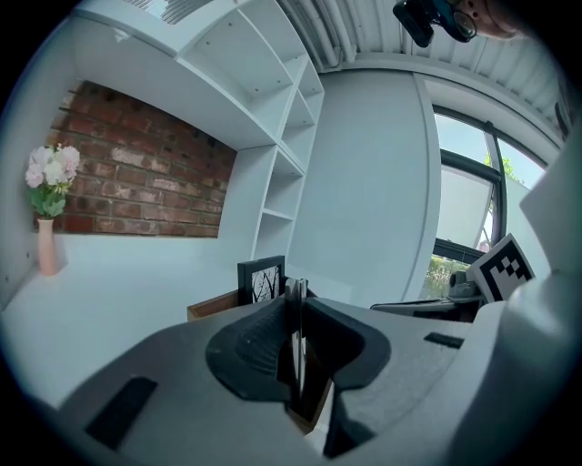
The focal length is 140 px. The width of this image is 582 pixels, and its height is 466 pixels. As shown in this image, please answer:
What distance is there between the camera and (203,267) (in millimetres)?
449

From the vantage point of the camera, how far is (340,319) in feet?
0.225

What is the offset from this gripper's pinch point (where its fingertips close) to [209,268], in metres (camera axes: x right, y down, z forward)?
(-0.317, 0.082, 0.353)

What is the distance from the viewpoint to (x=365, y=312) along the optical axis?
0.070m

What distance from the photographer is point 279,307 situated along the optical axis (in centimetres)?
9.1

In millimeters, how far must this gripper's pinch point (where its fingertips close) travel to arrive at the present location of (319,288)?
513

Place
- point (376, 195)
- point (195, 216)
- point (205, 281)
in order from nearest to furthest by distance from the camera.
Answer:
point (205, 281), point (195, 216), point (376, 195)

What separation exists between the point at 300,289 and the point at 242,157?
0.616m

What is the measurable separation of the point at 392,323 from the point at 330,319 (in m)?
0.035

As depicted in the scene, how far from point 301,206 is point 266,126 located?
1.954ft

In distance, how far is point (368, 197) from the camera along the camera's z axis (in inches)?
32.37

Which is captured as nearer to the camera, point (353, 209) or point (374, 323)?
point (374, 323)

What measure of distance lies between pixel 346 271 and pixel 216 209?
856 mm

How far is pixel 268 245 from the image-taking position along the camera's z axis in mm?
774

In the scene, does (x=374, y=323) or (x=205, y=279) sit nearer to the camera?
(x=374, y=323)

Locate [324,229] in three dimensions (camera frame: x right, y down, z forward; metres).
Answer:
(0.220, -0.015, 0.922)

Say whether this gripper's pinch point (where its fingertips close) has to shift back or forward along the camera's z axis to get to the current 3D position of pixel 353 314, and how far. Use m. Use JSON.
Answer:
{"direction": "back", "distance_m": 0.040}

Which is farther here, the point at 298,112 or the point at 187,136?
the point at 298,112

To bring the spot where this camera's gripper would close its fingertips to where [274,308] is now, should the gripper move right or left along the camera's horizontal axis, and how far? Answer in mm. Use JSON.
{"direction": "left", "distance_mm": 20}

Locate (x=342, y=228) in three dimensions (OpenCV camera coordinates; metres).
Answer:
(0.334, -0.020, 0.879)

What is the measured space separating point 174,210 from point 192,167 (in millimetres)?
195

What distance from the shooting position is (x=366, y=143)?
82.8 cm

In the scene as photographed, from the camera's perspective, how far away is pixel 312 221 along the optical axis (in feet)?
3.128

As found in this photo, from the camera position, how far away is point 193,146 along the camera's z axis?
445 mm

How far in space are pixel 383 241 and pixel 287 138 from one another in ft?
2.893

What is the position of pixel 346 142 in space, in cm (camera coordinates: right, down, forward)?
(40.8, -66.6, 87.6)

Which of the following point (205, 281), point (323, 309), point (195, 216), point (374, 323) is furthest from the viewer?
point (195, 216)
